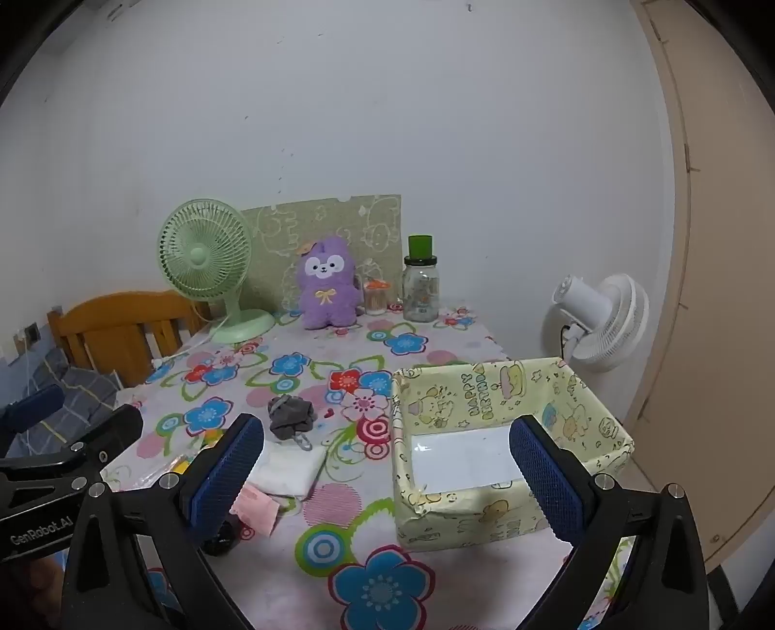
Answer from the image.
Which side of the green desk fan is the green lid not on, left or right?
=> left
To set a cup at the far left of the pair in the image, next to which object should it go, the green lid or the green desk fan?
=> the green desk fan
